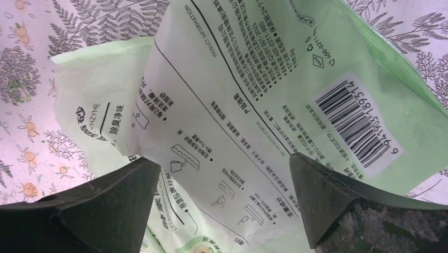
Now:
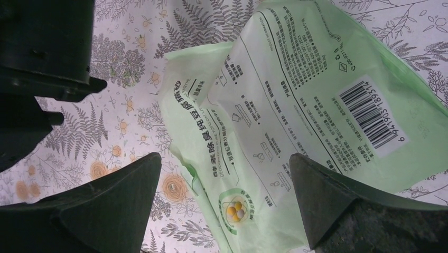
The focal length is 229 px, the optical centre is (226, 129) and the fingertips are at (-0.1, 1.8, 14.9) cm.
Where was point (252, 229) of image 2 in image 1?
out of view
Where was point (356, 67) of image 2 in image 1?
[336, 61]
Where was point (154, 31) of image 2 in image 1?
[37, 17]
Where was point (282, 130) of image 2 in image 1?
[244, 156]
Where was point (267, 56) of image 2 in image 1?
[208, 66]
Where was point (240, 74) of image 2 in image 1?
[169, 105]
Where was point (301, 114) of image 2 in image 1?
[268, 131]
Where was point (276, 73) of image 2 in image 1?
[224, 85]
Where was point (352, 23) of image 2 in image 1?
out of view
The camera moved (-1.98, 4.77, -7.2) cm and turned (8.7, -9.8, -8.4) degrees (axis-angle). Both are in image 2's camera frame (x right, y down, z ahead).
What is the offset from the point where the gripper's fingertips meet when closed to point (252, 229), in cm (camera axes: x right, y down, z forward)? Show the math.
Same point in image 1: out of view, so can't triangulate
Depth: about 24.2 cm
Right of the camera = (x - centre x) * depth / focal length = (252 - 226) * 24.2 / 229 = 2.7 cm
Down from the camera = (y - centre y) * depth / focal length = (229 - 129) * 24.2 / 229 = 10.6 cm
From the fingertips = (right, down, depth) - fingertips = (2.7, 10.6, 24.2) - (-0.1, 1.8, 14.9) = (2.8, 8.8, 9.3) cm
Would closing now pinch that exact spot? no
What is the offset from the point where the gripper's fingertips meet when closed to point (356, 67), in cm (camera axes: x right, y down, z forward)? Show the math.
Same point in image 1: (336, 61)
Lens distortion: small
Corrected for the turn = (336, 61) rotated by (-8.7, 9.8, 8.4) degrees = (392, 113)
Disparity in y = 113 - 67 = 46 px
Pixels from centre = 113 - 129 = -16 px
Depth = (focal length * move down - pixels from centre * move ahead) / disparity = (229 * 4.77 - (-16) * (-7.2)) / 46 = (1092.33 - 115.2) / 46 = 977.13 / 46 = 21.2 cm
Right of the camera: about 12.2 cm
Down from the camera: about -5.8 cm
From the fingertips = (right, down, depth) - fingertips = (12.2, -5.8, 21.2) - (-0.1, 1.8, 14.9) = (12.3, -7.6, 6.3) cm
Would closing now pinch that exact spot? no
